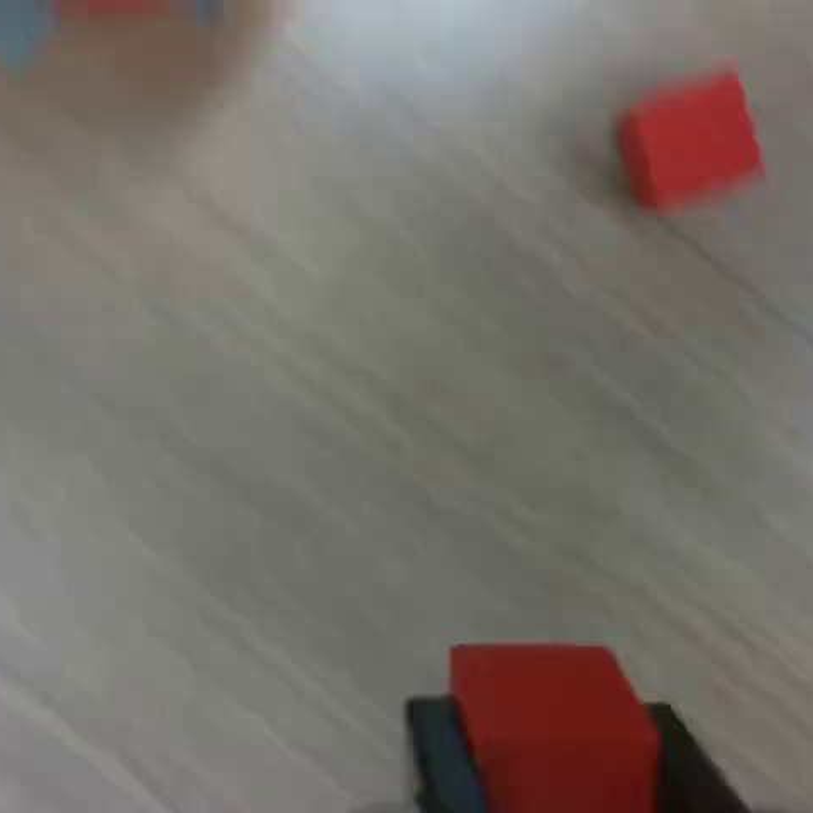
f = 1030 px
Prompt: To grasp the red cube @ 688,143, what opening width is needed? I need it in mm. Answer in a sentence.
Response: For the red cube @ 688,143, the width is 31 millimeters.

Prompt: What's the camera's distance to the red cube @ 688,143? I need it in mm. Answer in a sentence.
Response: Along the camera's viewing axis, the red cube @ 688,143 is 248 millimeters out.

